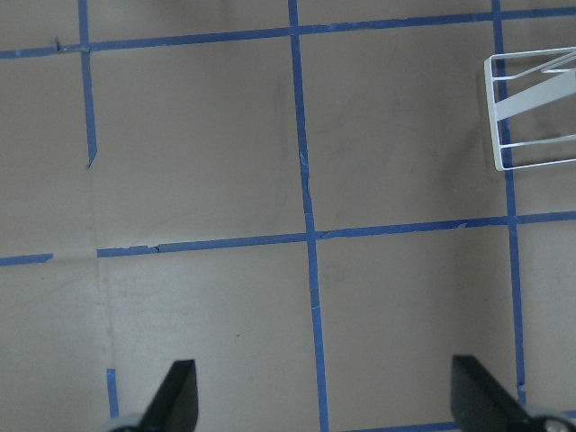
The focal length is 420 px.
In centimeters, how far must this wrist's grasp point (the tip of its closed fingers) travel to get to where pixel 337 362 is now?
35.7

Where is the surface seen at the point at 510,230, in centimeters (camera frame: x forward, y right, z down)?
(49.2, 26.0, 1.7)

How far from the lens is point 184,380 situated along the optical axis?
130 millimetres

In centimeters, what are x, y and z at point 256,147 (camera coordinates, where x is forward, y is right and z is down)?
(48.7, -3.8, -8.0)

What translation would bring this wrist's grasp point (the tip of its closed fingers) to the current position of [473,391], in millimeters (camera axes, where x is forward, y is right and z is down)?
(-34, 44, -5)

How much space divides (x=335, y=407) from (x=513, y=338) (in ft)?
0.744

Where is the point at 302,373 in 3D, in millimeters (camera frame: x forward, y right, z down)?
(495, 15, 187)

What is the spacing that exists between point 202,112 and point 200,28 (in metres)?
0.096

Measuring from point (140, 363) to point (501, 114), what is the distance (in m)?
0.501

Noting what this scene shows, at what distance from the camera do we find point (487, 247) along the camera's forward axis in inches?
19.40

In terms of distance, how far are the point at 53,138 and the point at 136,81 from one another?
0.116 meters

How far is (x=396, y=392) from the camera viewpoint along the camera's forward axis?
497mm

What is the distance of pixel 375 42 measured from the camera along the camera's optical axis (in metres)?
0.484

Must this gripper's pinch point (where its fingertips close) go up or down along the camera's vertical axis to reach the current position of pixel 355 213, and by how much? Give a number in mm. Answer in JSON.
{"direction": "up", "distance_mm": 60}

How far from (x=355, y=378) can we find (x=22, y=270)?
1.351ft

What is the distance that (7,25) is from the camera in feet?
1.574

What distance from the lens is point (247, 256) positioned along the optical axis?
19.30 inches

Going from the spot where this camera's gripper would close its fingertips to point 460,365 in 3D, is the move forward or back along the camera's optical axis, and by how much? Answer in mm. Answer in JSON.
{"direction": "back", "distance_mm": 23}

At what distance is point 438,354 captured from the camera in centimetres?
49.6

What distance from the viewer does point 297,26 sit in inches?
19.02

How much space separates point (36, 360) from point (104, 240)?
0.538 ft

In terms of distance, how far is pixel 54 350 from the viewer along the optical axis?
490mm
